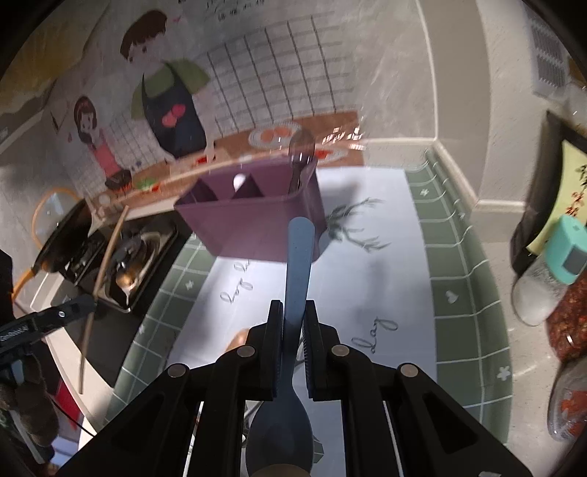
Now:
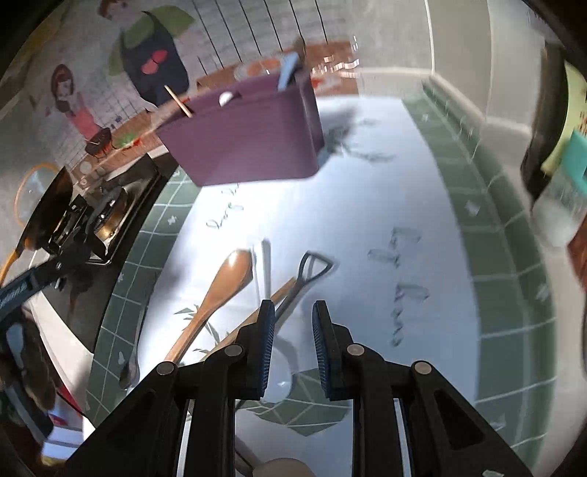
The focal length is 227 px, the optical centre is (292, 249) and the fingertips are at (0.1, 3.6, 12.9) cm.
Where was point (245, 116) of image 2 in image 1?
[257, 212]
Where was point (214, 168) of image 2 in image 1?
[228, 245]
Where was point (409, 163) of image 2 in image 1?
[401, 250]
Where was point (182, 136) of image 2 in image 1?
[198, 216]
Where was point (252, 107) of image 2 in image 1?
[261, 206]
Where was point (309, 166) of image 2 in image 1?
[311, 255]
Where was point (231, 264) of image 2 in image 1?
[240, 340]
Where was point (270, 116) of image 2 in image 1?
[277, 214]
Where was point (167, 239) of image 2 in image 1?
[185, 303]
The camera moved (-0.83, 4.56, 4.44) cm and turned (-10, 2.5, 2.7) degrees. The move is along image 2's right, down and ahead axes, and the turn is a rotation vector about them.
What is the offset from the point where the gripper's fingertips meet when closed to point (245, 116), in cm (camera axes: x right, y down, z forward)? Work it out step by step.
Same point in image 1: (257, 212)
Lens distortion: too large to triangulate
Estimated depth ≈ 17.9 cm
Right of the camera ≈ -4.3 cm
Down from the camera ≈ -12.2 cm
From the fingertips = (right, down, depth) - fingertips = (-4.3, -12.2, 17.9) - (0.1, 3.6, 12.9) = (-4.4, -15.8, 5.0) cm
If I closed now, would that point be between the fingertips? no
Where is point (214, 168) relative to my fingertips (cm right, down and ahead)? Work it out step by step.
Same point in image 1: (228, 245)
Lens distortion: too large to triangulate
Estimated depth ≈ 25.2 cm
Right of the camera ≈ -9.6 cm
Down from the camera ≈ -9.9 cm
From the fingertips = (right, down, depth) - fingertips = (-9.6, -9.9, 25.2) - (0.1, 3.6, 12.9) = (-9.7, -13.5, 12.3) cm
If I closed now, would that point be between the fingertips? no
